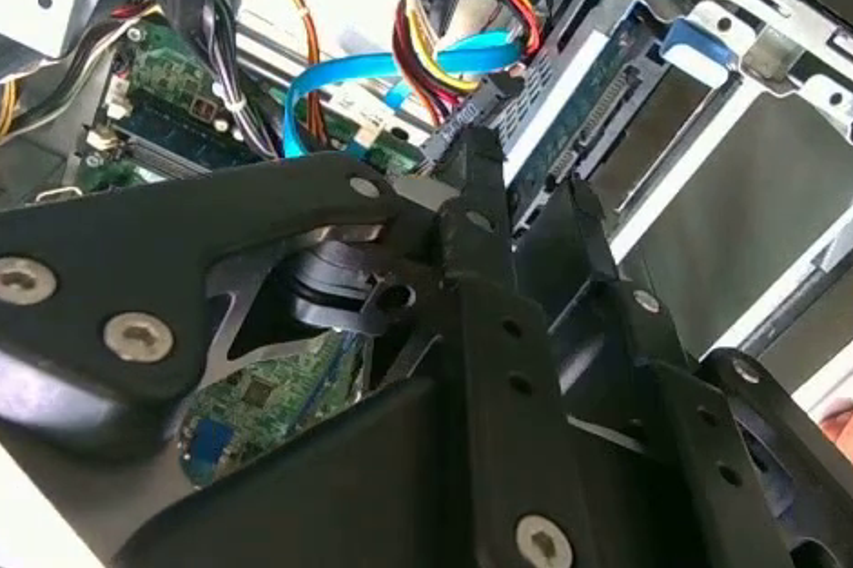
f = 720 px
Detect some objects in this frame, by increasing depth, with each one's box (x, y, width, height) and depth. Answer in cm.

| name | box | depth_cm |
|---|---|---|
| blue flat cable | [281, 31, 240, 127] | 23.5 |
| green circuit board | [129, 24, 294, 150] | 32.8 |
| black cable bundle | [9, 20, 113, 118] | 33.2 |
| green circuit board | [76, 156, 69, 38] | 35.5 |
| green circuit board | [180, 332, 179, 153] | 44.6 |

